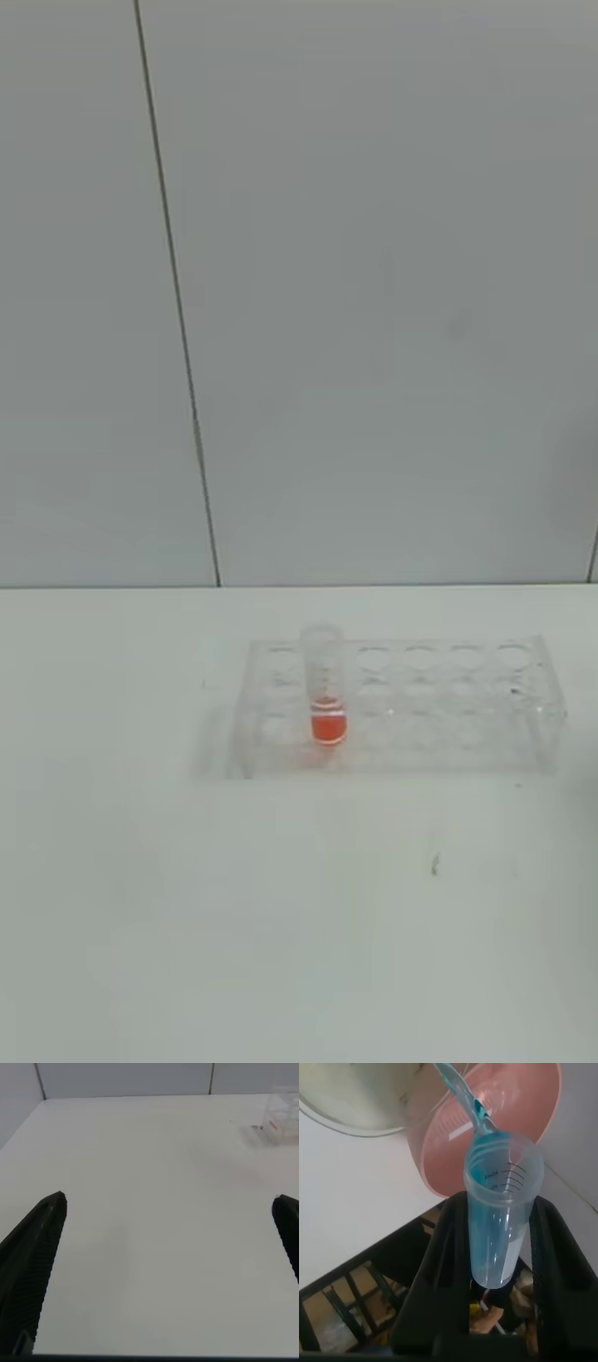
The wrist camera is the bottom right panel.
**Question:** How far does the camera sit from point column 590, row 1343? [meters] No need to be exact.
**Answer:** Point column 590, row 1343 sits about 0.06 meters away.

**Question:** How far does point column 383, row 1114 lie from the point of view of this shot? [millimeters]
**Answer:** It's 246 millimeters away.

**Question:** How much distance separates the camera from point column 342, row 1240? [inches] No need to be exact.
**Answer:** I'd say 14 inches.

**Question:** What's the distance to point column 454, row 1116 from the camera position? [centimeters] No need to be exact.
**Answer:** It's about 28 centimeters away.

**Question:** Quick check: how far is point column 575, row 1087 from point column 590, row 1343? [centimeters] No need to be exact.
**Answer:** Estimated: 31 centimeters.

